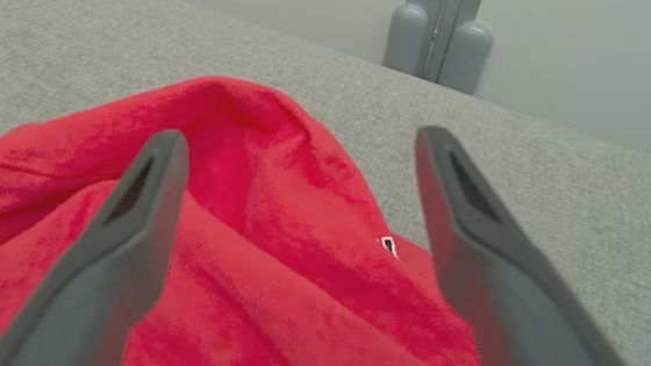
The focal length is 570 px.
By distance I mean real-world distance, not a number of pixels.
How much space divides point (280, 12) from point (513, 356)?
65.1 cm

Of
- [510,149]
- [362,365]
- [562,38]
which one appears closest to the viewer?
[362,365]

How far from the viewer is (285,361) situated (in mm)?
166

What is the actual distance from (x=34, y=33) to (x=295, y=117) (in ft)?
0.677

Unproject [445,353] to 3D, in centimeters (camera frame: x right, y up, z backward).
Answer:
(3.4, -4.8, -17.7)

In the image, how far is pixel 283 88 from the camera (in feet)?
1.036

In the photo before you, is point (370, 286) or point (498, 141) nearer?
point (370, 286)

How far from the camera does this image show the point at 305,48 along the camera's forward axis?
14.10 inches

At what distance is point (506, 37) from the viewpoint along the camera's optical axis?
1.935 ft

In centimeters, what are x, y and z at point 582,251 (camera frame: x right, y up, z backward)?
(11.2, -2.9, -26.6)

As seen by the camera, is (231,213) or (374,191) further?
(374,191)

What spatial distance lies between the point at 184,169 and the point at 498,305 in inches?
2.27

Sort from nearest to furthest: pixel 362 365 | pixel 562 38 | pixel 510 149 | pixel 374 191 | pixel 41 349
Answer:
pixel 41 349, pixel 362 365, pixel 374 191, pixel 510 149, pixel 562 38

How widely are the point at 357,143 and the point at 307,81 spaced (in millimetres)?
58

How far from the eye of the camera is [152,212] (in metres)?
0.089

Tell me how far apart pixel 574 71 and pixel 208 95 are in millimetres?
485

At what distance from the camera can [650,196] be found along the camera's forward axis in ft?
0.988

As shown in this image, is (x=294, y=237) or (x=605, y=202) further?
(x=605, y=202)

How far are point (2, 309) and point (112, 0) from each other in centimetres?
24.5

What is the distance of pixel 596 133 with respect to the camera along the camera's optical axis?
624 mm

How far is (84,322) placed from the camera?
0.235 feet

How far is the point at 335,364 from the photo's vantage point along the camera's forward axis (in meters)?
0.159

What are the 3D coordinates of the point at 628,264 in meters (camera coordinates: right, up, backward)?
(0.130, -0.034, -0.265)
